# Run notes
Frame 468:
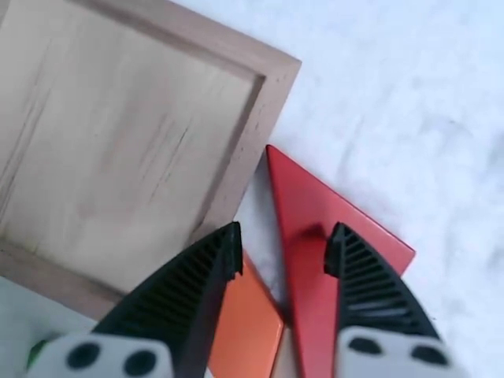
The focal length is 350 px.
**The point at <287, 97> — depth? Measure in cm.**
13.2

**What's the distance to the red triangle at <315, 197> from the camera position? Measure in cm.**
13.4

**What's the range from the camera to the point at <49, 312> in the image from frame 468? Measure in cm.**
14.4

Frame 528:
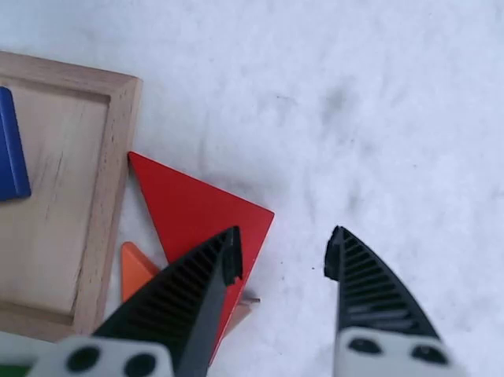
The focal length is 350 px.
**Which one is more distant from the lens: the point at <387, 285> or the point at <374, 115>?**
point at <374, 115>

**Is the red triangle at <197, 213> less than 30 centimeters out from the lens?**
Yep.

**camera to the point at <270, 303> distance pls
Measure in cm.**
16.3

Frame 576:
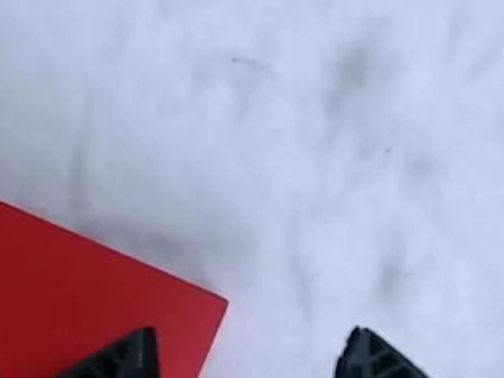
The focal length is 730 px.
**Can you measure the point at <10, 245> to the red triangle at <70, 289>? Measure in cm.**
1.5

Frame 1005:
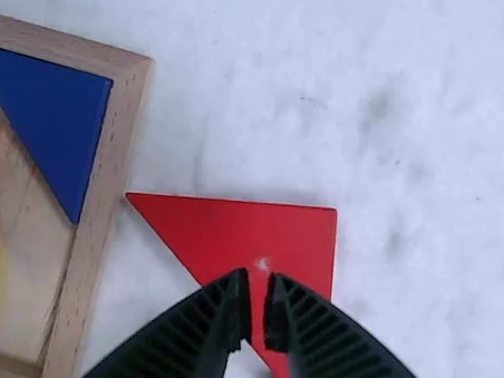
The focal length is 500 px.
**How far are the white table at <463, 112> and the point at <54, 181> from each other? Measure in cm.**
13.5

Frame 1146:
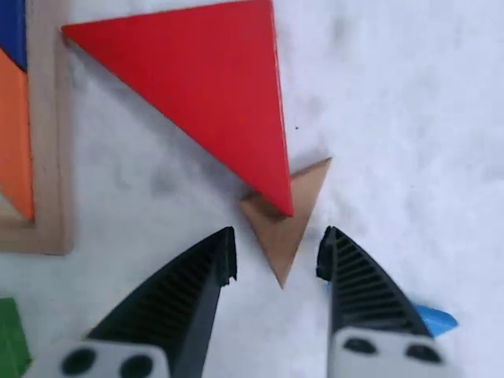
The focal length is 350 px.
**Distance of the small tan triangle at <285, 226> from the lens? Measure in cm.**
12.8

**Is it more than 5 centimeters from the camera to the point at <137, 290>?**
Yep.

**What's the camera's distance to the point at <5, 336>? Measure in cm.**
13.7

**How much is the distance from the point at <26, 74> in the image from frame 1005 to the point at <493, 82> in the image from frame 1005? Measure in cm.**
15.0

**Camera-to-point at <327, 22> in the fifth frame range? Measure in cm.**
12.0

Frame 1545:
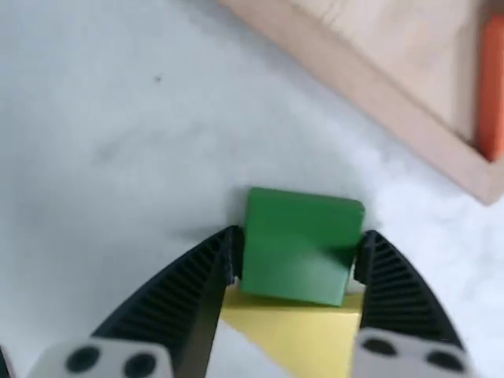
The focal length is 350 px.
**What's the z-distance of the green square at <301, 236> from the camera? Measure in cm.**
11.1

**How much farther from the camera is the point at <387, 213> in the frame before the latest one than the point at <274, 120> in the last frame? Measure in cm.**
2.7

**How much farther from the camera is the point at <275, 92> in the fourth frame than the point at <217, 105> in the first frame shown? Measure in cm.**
3.1

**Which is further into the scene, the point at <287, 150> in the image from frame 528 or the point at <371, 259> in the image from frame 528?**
point at <287, 150> in the image from frame 528

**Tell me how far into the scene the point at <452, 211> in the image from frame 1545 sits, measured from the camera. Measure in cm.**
11.3

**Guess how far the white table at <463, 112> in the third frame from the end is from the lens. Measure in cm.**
16.7

